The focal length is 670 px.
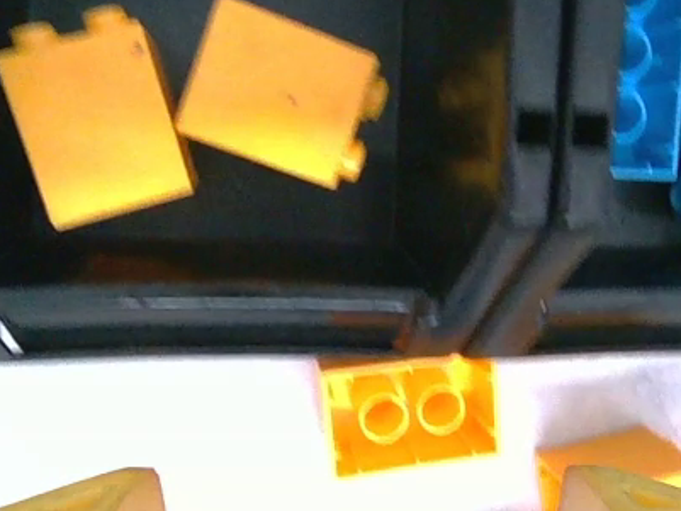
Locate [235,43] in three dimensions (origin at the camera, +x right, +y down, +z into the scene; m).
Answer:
(-0.023, -0.048, 0.149)

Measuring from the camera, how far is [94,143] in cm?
14.8

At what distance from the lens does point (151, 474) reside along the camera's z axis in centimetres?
8.8

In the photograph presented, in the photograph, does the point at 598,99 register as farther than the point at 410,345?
No

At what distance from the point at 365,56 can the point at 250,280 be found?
0.058 meters

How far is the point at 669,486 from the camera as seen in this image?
8.0 cm

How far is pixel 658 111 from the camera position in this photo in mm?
175

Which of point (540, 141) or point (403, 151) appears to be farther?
point (403, 151)

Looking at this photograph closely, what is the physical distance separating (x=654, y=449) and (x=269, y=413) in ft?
0.386

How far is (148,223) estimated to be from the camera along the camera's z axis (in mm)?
183

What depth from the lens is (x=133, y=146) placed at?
14.9cm

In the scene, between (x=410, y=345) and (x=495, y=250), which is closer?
(x=495, y=250)

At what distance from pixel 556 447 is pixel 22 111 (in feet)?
0.589

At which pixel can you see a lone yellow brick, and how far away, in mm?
(406, 413), 180 mm

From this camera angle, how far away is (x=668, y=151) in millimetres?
174

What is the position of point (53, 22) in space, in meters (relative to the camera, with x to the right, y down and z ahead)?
(-0.074, -0.060, 0.172)

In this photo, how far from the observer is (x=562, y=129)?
116 millimetres

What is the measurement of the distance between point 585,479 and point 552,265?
0.053 meters
